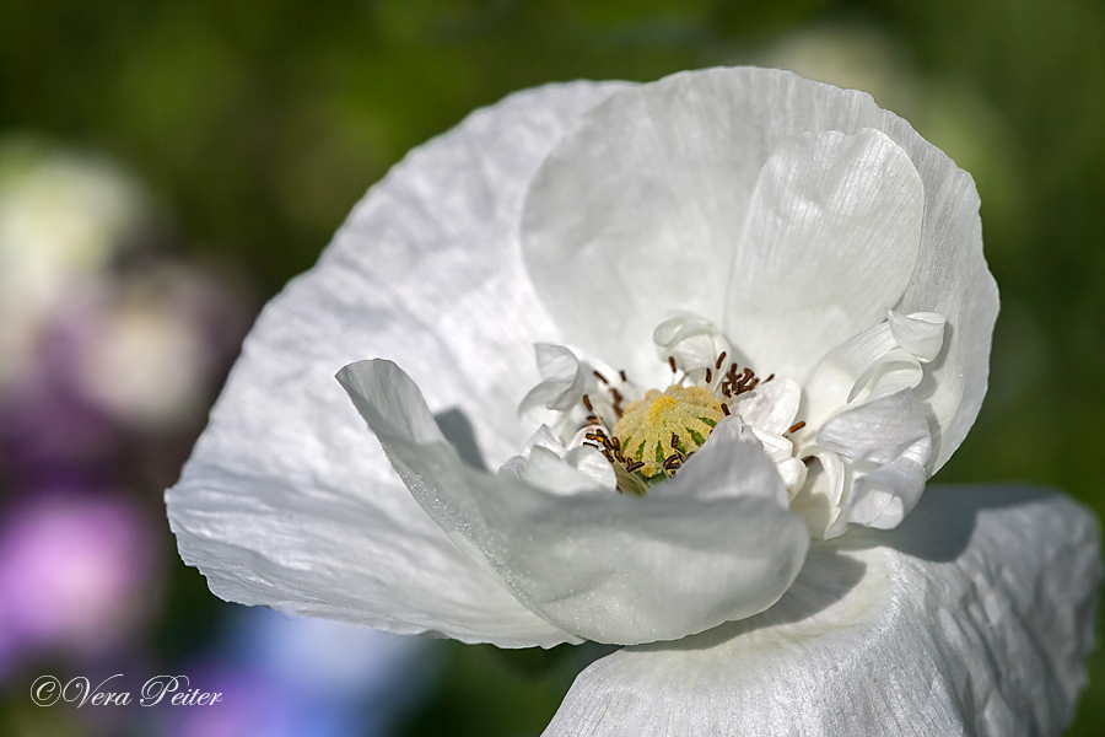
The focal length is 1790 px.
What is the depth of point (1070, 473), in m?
0.30
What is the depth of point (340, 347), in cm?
20.8
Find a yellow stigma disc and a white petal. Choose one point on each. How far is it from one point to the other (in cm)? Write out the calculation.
Yellow stigma disc: pixel (667, 425), depth: about 19.0 cm
White petal: pixel (303, 428), depth: about 20.4 cm
Gap across the image: about 4.0 cm
Depth gap = 20.4 - 19.0 = 1.4 cm
Total distance = sqrt(gap across the image^2 + depth gap^2) = sqrt(4.0^2 + 1.4^2) = 4.2 cm
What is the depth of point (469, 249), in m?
0.21
